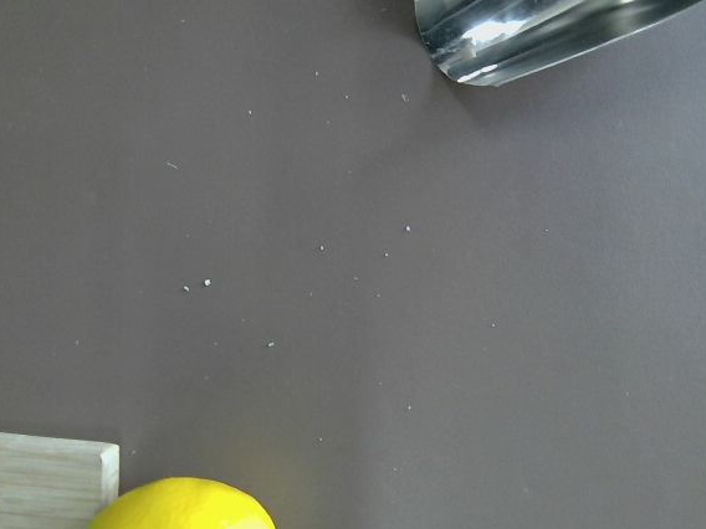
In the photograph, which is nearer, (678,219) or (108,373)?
(678,219)

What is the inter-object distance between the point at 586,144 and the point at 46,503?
31.8 cm

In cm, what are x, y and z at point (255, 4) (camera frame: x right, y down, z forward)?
(-4.8, -12.8, 28.2)

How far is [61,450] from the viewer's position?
0.29 m

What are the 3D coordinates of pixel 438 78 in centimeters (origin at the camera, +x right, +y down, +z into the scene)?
(4.1, -9.0, 27.5)

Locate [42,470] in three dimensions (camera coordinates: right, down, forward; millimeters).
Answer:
(-155, 103, 291)

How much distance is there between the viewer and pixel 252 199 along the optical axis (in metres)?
0.29

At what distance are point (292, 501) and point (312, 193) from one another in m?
0.15

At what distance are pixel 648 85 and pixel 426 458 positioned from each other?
0.21 m

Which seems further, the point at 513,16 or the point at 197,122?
the point at 197,122

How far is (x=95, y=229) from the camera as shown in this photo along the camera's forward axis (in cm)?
29.4

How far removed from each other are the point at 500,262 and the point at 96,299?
20.3 centimetres

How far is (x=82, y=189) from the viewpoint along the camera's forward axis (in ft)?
0.96

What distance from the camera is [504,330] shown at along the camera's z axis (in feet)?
0.91

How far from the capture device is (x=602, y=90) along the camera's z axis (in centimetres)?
26.8

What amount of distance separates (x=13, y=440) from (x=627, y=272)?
315 mm

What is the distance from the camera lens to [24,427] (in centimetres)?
30.2

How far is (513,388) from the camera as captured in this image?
0.28 meters

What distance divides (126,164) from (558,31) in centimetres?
21.6

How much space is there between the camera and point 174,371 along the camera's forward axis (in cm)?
29.3

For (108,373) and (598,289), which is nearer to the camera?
(598,289)
